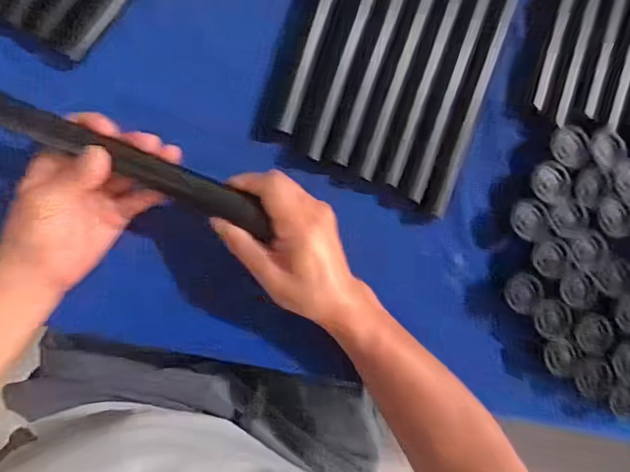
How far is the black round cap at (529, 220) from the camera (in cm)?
43.2
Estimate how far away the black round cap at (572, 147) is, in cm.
42.4
